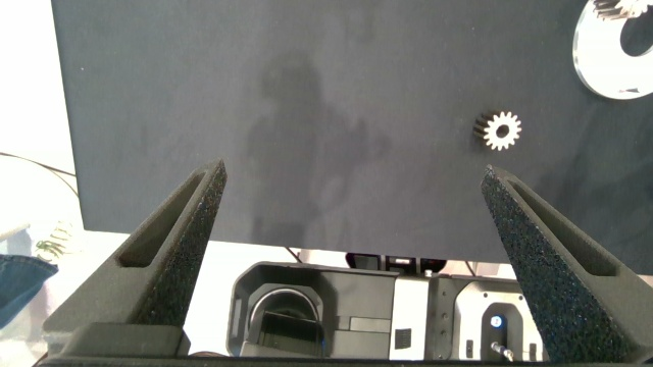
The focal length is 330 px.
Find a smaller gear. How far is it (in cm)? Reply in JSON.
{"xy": [497, 128], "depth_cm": 36.6}
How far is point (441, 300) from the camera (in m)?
0.519
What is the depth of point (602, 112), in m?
0.381
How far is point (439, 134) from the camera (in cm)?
37.8
